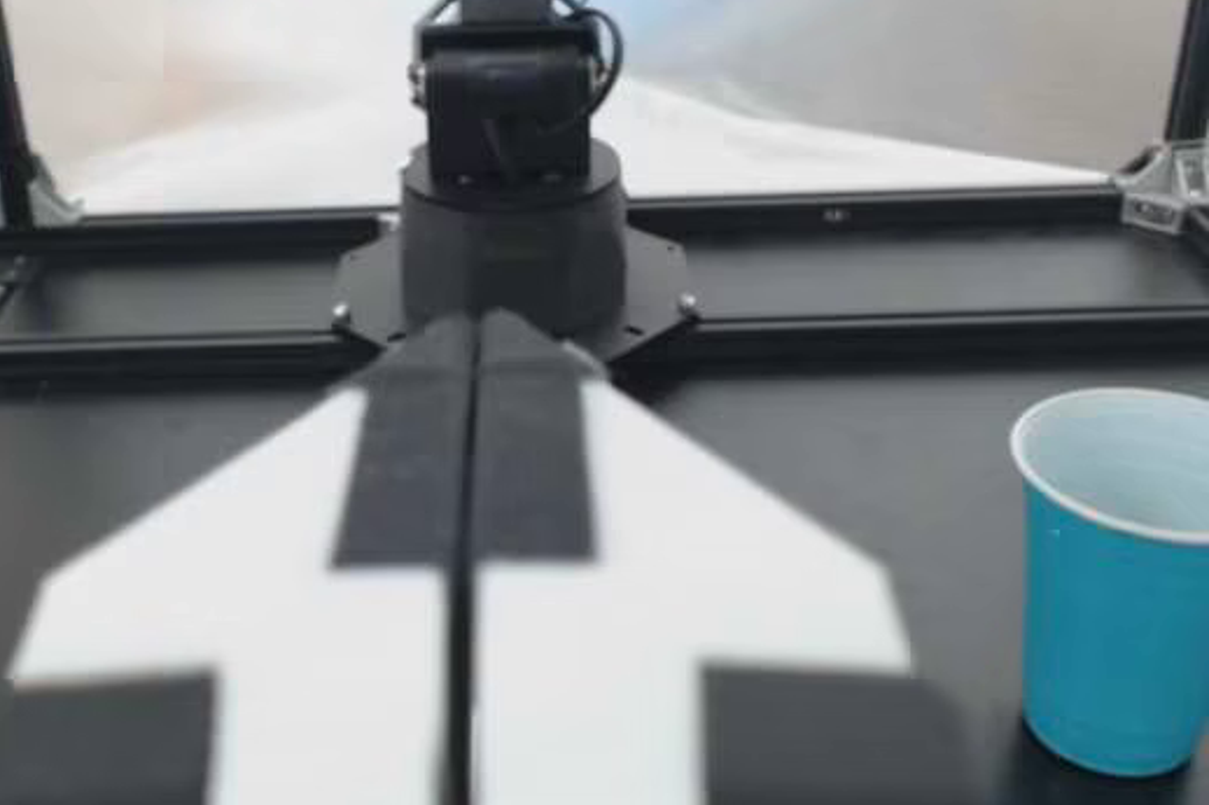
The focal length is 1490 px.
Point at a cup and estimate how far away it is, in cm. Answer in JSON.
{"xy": [1116, 579], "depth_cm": 49.8}
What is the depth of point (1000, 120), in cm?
109.8
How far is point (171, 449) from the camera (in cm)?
75.9
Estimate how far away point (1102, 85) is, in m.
1.069
